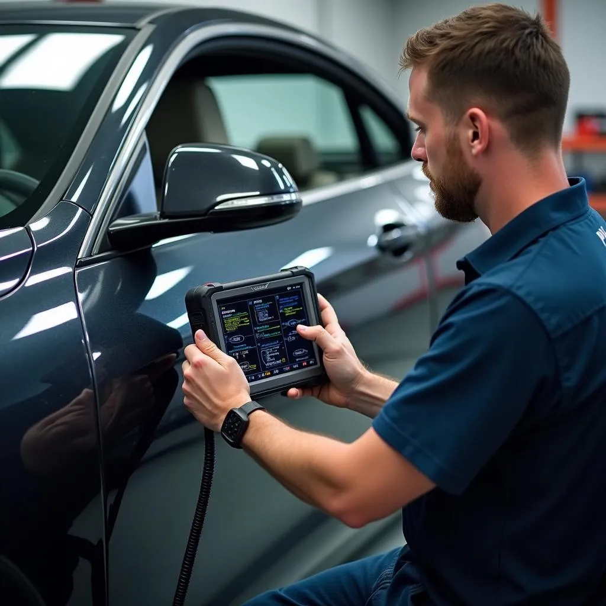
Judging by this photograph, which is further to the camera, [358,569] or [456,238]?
[456,238]

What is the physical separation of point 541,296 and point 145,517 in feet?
2.16

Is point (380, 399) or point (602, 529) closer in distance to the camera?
point (602, 529)

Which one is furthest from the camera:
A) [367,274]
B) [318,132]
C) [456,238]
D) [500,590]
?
[318,132]

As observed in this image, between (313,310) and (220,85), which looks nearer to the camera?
(313,310)

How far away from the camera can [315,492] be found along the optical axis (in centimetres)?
119

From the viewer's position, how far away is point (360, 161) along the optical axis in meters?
3.25

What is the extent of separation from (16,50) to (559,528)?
4.49 feet

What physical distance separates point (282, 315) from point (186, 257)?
8.5 inches

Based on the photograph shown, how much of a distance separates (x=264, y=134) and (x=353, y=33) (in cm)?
178

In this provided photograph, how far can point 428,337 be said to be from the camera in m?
2.42

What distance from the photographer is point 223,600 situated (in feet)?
5.11

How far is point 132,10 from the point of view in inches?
74.0

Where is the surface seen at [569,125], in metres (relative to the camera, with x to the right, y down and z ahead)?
(2.74, -1.83, 9.44)

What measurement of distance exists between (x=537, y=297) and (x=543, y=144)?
251 millimetres

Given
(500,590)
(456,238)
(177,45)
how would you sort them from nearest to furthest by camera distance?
(500,590) < (177,45) < (456,238)

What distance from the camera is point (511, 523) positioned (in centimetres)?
117

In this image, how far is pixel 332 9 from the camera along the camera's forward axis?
8344 mm

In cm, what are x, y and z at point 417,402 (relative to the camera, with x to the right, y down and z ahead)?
(14, 12, 109)

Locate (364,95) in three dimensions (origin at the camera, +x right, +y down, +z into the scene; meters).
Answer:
(0.18, -0.62, 2.75)

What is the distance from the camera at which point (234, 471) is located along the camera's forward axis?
5.11 ft

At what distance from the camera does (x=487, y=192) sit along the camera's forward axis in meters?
1.24

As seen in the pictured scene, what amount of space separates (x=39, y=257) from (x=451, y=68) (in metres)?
0.62
